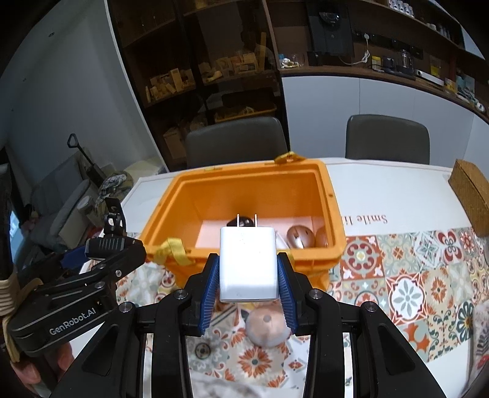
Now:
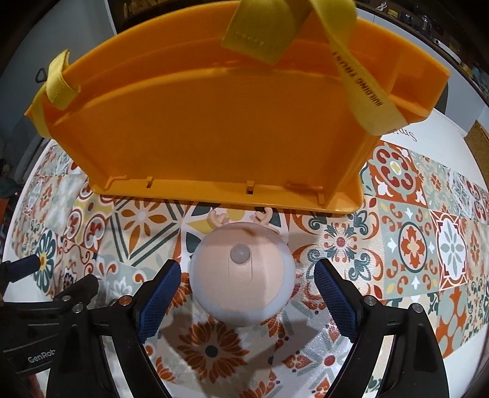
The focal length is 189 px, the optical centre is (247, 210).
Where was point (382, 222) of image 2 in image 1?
[343, 295]
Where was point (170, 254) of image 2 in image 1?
[233, 319]
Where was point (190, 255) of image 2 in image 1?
[244, 319]
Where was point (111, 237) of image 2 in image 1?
hidden
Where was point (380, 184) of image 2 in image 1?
[345, 271]
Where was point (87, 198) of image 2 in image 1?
[170, 287]
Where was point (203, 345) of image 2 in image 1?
[250, 359]
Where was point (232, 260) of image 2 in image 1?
[263, 321]
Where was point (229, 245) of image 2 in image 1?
[262, 315]
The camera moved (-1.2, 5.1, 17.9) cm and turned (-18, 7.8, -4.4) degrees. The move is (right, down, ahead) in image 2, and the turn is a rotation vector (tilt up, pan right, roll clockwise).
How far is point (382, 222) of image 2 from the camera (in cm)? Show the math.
Same point in image 1: (343, 295)
Lens distortion: too large to triangulate
Depth by eye ≈ 15.0 cm
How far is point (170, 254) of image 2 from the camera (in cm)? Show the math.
Same point in image 1: (233, 319)
Lens distortion: too large to triangulate
Depth by eye ≈ 14.7 cm
